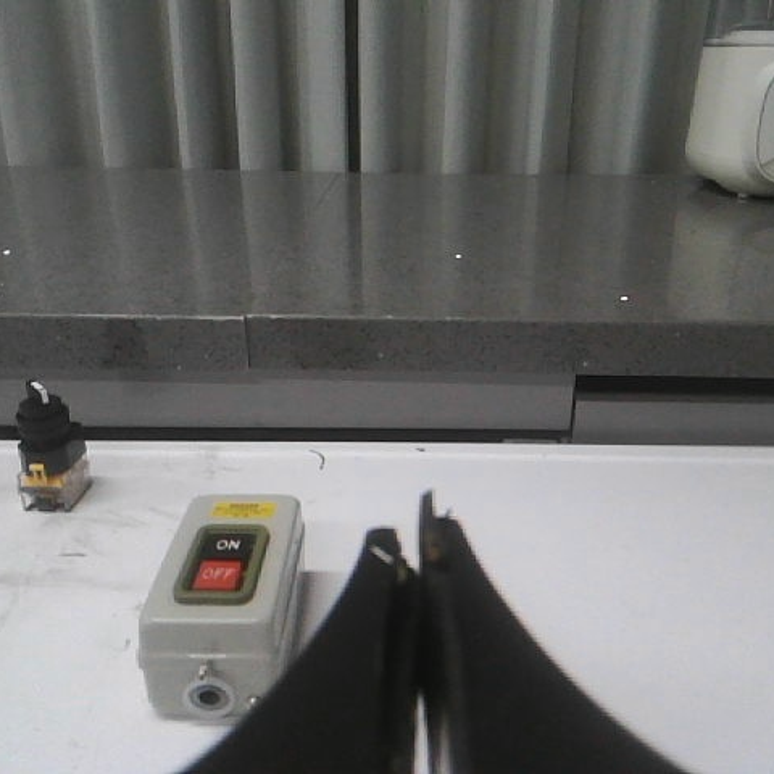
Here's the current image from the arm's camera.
tool-frame planar end effector move to the grey switch box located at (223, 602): 7.7 cm left, 13.2 cm down
the grey switch box distance along gripper axis: 17.2 cm
